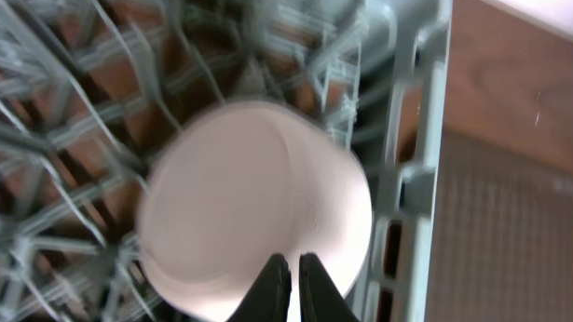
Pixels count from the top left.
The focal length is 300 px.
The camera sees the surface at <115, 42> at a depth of 198 mm.
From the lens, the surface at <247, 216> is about 127 mm away.
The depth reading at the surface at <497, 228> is 316 mm.
